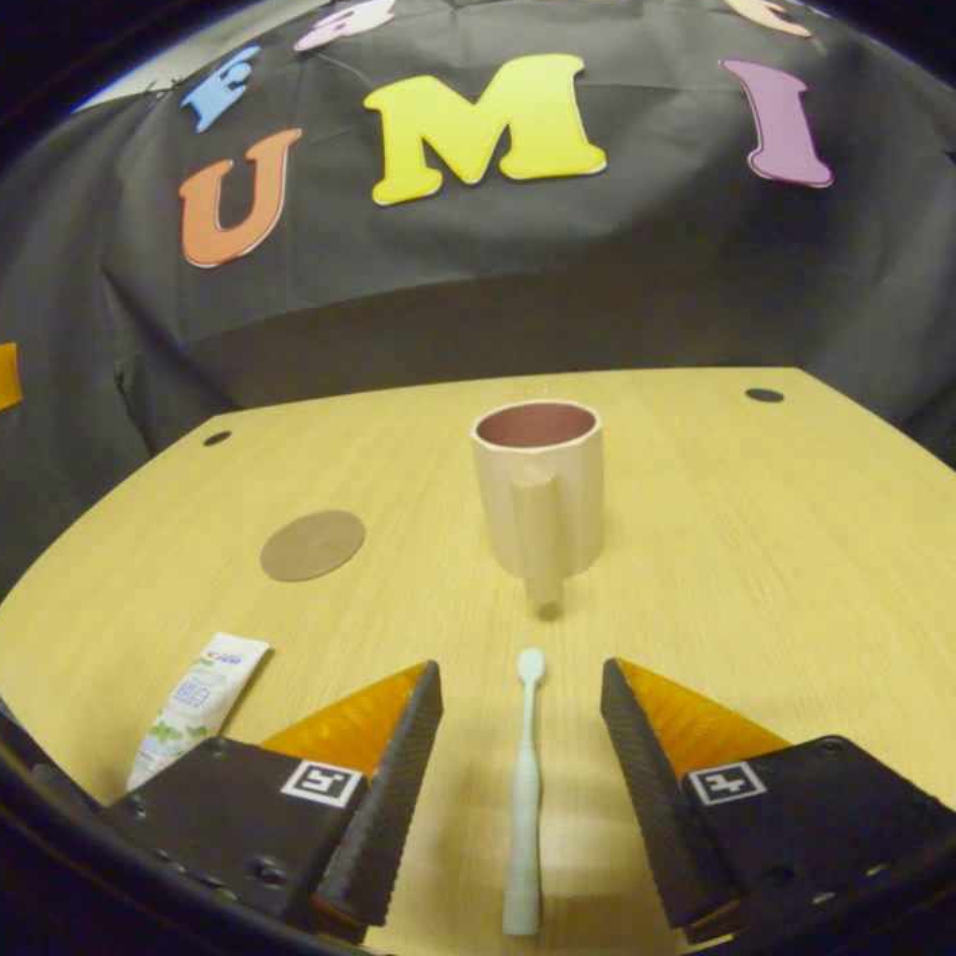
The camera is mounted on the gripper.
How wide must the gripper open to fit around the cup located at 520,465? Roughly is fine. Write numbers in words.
sixty-six millimetres
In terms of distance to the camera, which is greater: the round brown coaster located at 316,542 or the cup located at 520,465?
the round brown coaster
